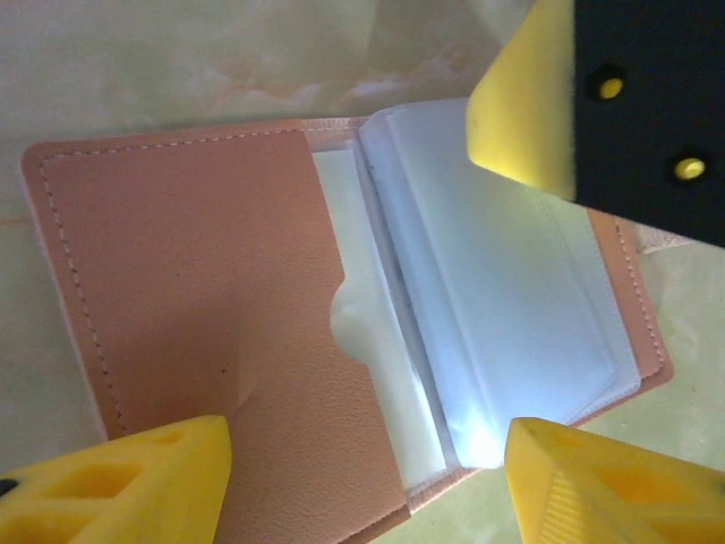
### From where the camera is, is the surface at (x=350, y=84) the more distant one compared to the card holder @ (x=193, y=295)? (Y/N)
Y

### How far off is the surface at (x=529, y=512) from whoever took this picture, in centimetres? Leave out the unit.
8

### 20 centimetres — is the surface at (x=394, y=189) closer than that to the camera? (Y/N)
Y

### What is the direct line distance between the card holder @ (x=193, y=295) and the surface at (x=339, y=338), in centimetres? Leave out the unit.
4

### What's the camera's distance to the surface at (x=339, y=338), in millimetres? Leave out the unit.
116

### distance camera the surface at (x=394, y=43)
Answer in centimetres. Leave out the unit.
13

